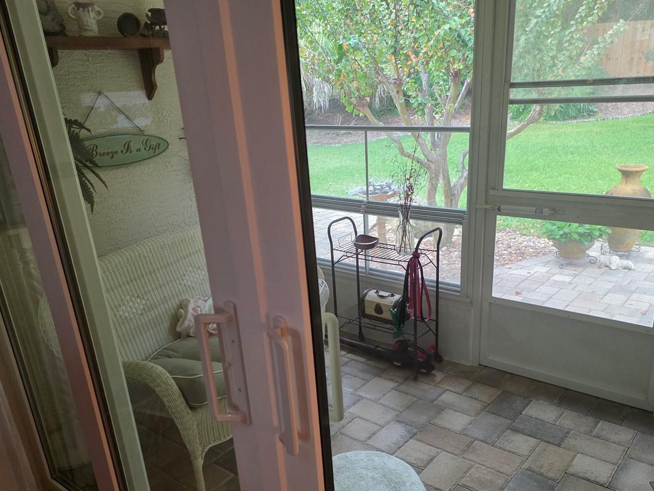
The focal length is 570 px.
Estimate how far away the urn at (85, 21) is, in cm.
239.8
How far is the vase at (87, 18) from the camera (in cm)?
239.8
